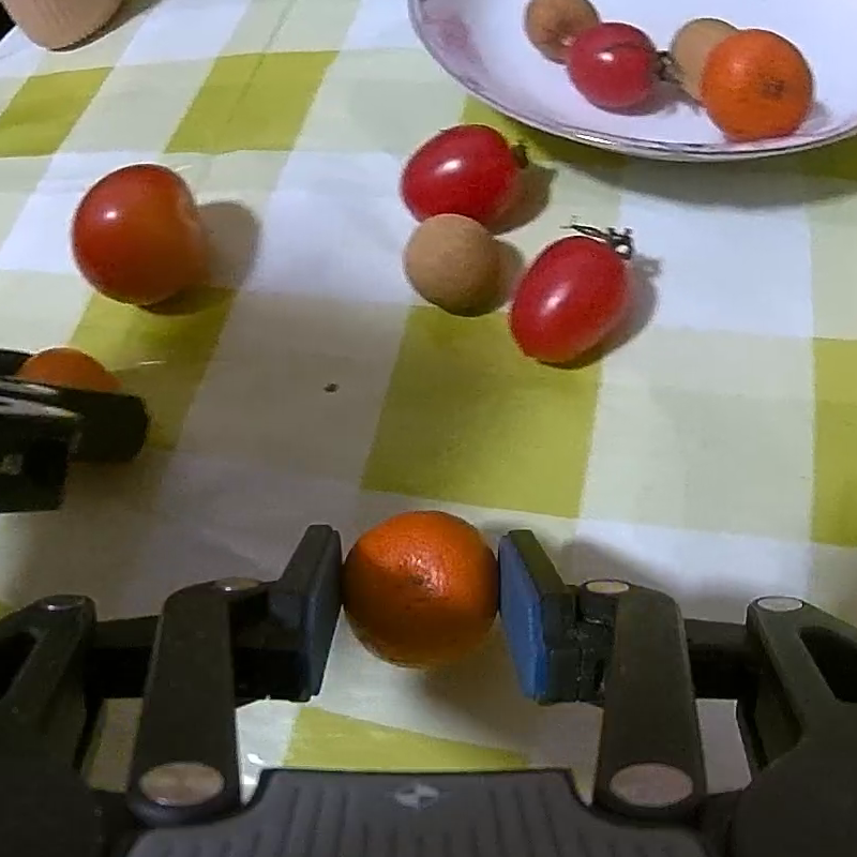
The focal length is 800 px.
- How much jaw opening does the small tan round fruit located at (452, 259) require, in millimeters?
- 27 mm.
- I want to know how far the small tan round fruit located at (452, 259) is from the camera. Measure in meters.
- 0.211 m.
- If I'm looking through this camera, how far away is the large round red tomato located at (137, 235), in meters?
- 0.221 m.
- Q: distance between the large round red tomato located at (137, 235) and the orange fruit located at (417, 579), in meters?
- 0.141 m.
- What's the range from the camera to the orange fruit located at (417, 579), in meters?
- 0.133 m.
